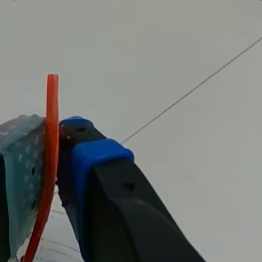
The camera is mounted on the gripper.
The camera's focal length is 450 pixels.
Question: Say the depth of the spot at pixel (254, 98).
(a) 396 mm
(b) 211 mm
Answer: a

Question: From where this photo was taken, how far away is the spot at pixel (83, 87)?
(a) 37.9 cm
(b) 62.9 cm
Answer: a

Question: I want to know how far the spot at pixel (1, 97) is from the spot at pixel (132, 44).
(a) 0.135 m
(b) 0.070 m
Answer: a

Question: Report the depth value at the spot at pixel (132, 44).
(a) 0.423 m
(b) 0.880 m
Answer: a

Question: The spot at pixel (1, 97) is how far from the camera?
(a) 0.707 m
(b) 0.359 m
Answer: b

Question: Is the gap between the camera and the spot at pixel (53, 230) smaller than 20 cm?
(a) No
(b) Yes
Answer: a

